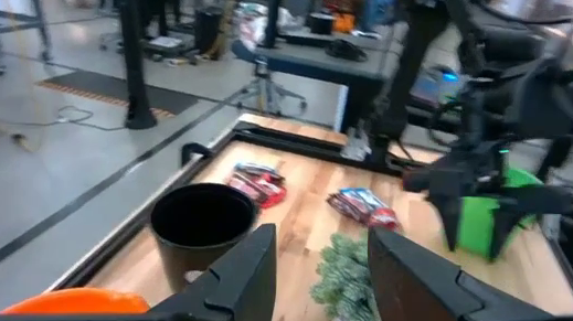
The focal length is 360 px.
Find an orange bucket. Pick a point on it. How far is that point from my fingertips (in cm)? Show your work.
Where the fingertips would meet: pixel (324, 240), depth: about 11.0 cm
Orange bucket: pixel (83, 300), depth: about 33.4 cm
Ahead = object depth - fingertip depth = 33.4 - 11.0 = 22.4 cm
Right of the fingertips: about -20.6 cm
Down from the fingertips: about 9.7 cm
Total distance = sqrt(ahead^2 + right^2 + down^2) = sqrt(22.4^2 + (-20.6)^2 + 9.7^2) = 31.9 cm
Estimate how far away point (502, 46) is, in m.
0.402
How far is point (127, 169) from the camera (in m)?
2.280
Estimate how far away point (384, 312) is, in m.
0.093
